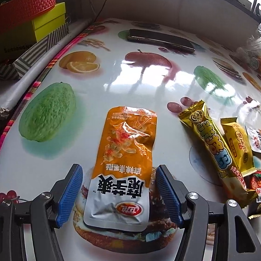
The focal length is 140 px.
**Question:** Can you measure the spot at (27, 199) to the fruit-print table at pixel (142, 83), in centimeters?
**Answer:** 19.3 cm

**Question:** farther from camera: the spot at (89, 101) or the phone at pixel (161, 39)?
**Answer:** The phone at pixel (161, 39)

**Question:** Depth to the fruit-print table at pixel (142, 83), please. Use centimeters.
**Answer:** 19.0 cm

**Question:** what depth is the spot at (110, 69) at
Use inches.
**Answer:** 7.9 in

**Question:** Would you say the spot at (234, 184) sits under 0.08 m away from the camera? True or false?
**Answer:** False

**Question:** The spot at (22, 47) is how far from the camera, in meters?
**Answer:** 0.199 m

